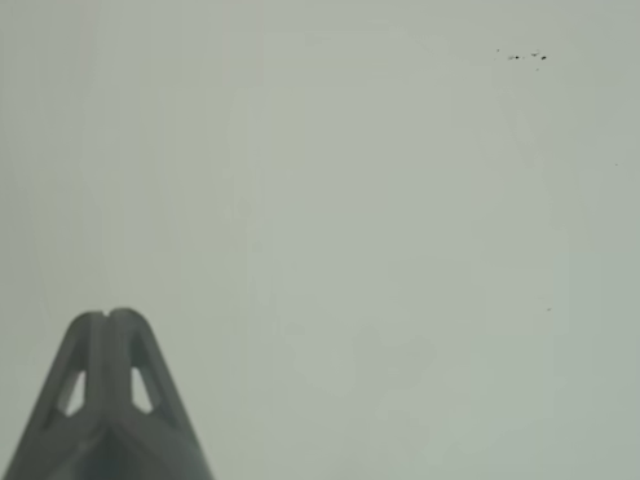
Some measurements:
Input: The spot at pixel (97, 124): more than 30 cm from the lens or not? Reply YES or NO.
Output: YES.
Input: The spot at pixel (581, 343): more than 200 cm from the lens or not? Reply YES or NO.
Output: NO.
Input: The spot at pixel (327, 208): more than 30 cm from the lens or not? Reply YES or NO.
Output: YES.
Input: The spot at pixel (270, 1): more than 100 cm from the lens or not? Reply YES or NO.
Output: NO.
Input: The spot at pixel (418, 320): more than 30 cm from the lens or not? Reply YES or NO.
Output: YES.
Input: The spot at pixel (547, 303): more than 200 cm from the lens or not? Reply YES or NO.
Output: NO.
